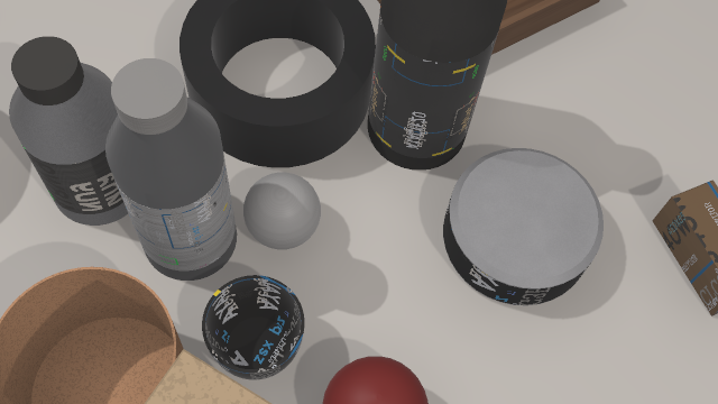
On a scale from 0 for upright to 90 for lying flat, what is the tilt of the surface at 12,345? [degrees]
Approximately 0 deg

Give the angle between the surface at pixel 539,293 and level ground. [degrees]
Approximately 89 deg

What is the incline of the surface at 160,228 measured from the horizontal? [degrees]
Approximately 90 deg

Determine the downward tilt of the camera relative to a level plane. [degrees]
Approximately 64 deg

